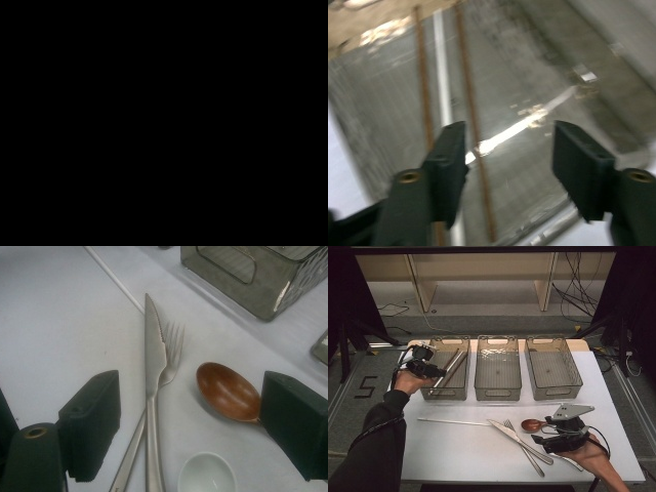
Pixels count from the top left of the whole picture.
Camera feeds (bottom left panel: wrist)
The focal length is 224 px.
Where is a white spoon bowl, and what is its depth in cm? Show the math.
Pixel: (208, 474)
Opposite edges: (180, 472), (232, 472)
Size in the image = 232 − 180 = 52 px
Actual size ≈ 3.7 cm
Distance from the camera = focal length × actual size / size in the image = 224 × 3.7 / 52 = 15.9 cm
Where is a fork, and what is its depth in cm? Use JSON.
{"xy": [173, 342], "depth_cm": 24.0}
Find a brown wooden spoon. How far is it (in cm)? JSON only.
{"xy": [226, 393], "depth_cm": 19.0}
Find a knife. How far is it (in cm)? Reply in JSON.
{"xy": [154, 348], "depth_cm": 21.7}
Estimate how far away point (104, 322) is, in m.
0.259
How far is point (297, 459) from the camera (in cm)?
7.5
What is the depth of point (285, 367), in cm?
22.2
